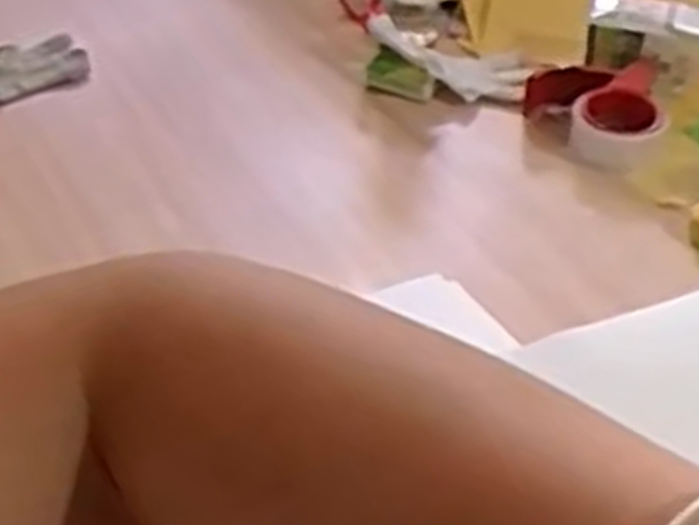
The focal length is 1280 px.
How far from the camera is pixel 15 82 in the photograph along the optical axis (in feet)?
4.490

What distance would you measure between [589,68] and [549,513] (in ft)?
3.691

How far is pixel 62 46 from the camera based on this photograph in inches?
55.20

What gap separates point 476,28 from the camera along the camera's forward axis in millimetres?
1541

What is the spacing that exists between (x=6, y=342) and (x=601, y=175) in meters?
1.012

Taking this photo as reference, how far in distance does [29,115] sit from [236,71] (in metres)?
0.252

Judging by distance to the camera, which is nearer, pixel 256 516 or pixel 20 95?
pixel 256 516

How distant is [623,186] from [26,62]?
0.638m

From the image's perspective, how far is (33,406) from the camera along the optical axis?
31.1cm

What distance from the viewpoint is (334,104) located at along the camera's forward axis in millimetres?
1381

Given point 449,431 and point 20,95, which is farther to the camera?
point 20,95

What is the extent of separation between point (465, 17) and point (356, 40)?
14.0cm

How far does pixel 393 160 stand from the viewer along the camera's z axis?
51.55 inches

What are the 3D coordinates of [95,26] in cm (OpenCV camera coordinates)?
(-33.7, -31.5, 173.0)

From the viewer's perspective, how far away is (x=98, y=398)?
0.309m

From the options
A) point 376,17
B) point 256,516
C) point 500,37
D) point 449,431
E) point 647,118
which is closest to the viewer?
point 449,431

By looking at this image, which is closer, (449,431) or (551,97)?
(449,431)

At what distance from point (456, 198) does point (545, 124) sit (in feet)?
0.397

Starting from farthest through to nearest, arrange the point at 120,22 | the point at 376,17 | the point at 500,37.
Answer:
the point at 120,22, the point at 500,37, the point at 376,17

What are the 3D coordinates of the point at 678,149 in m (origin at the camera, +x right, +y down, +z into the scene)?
(0.330, -0.113, 1.264)

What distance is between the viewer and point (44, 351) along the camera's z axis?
12.38 inches

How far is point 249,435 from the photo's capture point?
0.291 metres

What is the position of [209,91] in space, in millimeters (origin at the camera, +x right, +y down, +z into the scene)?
(-157, -193, 1458)
